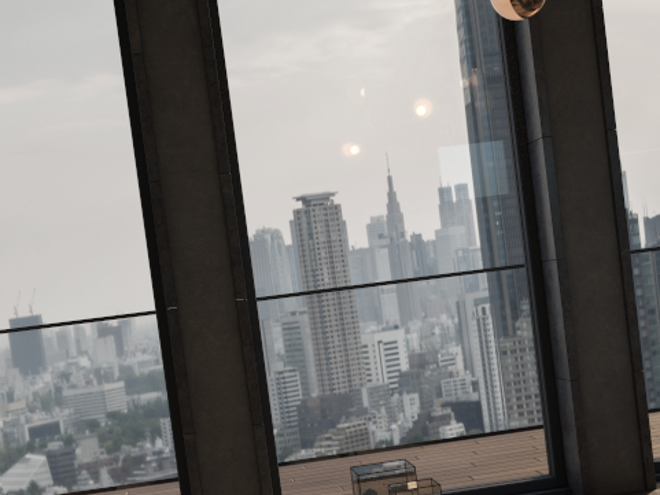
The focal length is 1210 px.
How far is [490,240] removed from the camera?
20.4 feet

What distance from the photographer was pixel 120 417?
597cm

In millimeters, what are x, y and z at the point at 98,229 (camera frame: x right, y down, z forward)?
(-1137, -83, 6006)

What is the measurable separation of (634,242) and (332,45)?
1.86m

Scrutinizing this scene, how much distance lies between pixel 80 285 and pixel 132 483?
1010mm

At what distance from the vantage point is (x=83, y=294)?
5983mm

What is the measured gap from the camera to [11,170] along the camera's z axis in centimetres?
597

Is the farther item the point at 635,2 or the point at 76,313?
the point at 635,2

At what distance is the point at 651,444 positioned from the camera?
597 cm

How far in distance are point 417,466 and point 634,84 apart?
228 centimetres

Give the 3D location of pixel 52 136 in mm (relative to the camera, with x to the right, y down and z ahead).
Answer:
(-1348, -534, 6003)

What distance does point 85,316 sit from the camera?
235 inches

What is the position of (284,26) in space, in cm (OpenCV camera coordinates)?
(-22, -109, 616)

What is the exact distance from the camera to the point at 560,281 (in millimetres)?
5952

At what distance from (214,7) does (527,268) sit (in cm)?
204

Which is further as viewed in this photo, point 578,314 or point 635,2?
point 635,2

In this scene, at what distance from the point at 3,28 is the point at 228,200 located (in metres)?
1.39

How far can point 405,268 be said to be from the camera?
6.17m

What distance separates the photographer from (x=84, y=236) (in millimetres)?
5997

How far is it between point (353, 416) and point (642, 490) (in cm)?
150
